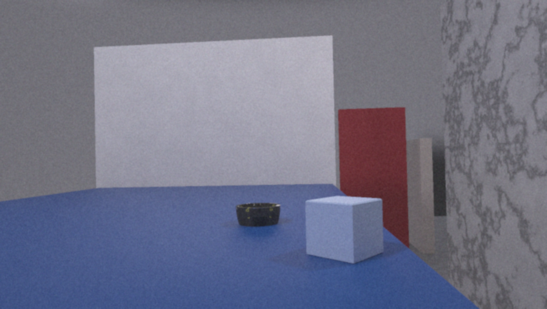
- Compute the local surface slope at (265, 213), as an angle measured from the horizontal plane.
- 85°
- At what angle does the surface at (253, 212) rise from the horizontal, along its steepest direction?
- 86°
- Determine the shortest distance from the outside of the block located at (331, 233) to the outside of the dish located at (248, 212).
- 0.124m
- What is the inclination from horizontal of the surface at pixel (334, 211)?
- 90°
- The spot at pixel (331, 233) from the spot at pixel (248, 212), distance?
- 0.172m
